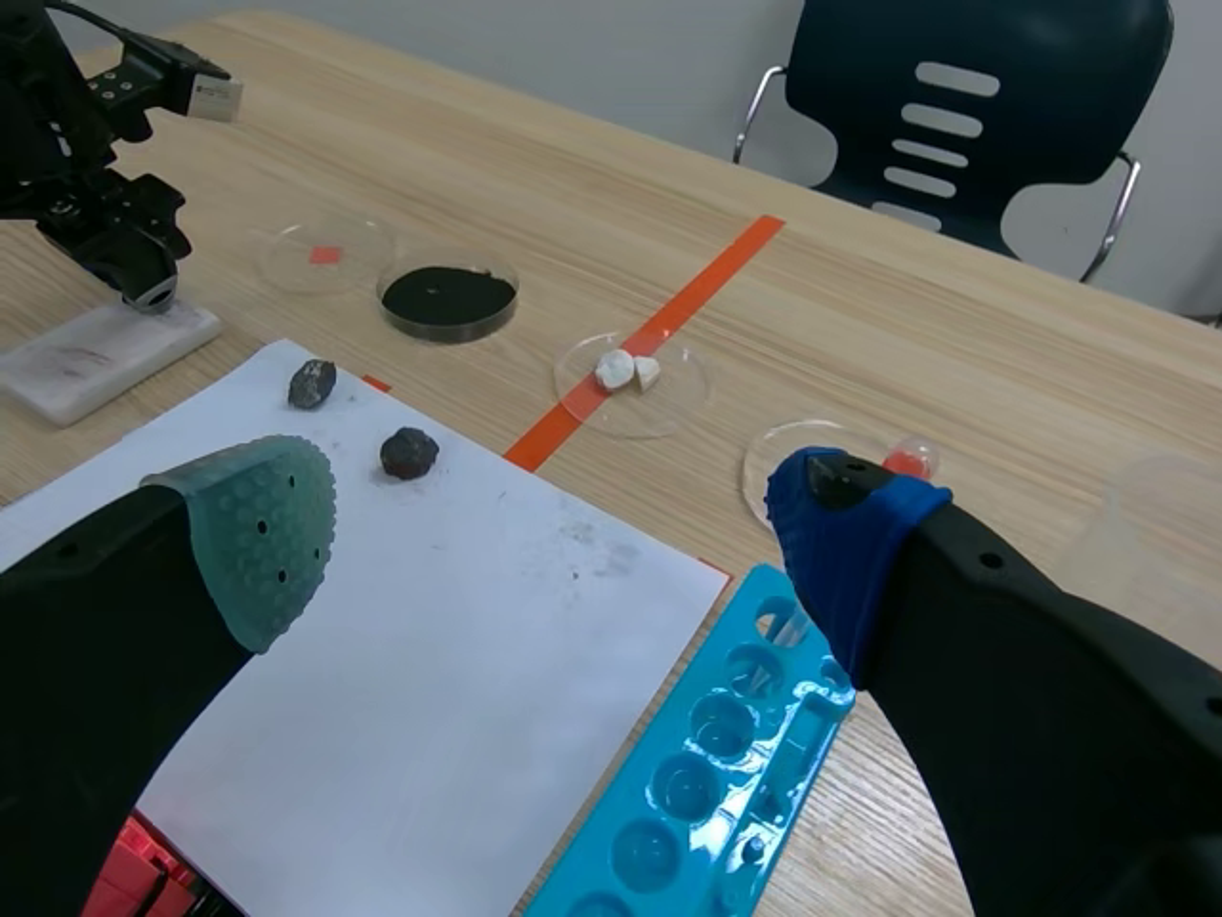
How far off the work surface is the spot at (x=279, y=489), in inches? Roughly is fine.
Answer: About 8 inches
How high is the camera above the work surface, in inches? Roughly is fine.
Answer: About 11 inches
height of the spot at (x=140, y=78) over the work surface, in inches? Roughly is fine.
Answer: About 5 inches
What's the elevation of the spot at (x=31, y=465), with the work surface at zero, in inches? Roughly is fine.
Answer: About 0 inches
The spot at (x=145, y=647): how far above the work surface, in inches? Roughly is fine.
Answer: About 8 inches
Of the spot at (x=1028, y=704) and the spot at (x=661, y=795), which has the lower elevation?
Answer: The spot at (x=661, y=795)
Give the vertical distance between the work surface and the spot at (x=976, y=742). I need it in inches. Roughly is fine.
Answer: About 8 inches
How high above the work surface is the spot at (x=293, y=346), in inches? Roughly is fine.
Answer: About 0 inches
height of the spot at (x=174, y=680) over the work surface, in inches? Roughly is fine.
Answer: About 8 inches
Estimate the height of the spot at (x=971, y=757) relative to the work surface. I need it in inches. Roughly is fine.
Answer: About 8 inches
